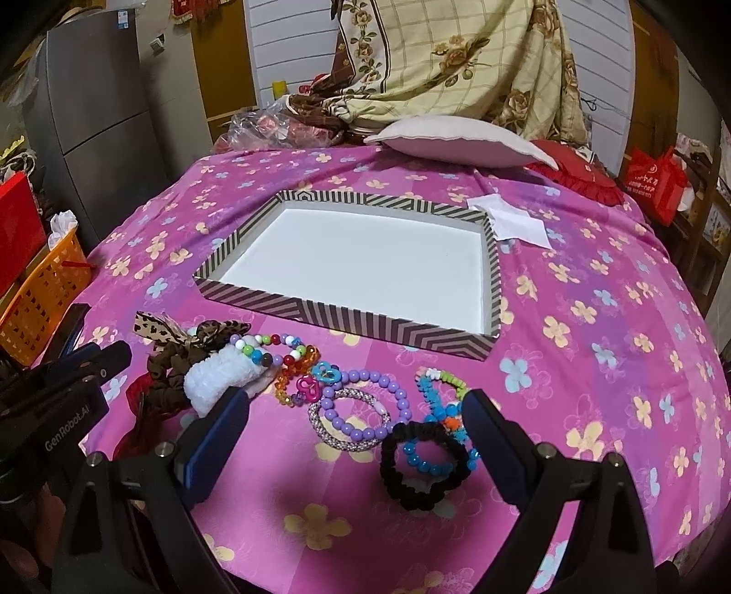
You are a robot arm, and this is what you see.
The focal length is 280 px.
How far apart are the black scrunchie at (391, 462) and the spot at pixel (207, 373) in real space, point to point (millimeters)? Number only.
159
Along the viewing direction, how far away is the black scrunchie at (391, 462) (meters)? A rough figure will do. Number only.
0.18
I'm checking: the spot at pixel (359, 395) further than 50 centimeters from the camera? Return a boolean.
False
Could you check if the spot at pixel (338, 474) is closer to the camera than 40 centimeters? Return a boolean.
True
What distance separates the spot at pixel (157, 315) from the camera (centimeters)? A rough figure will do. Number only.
31
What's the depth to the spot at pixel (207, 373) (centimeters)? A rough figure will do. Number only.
20
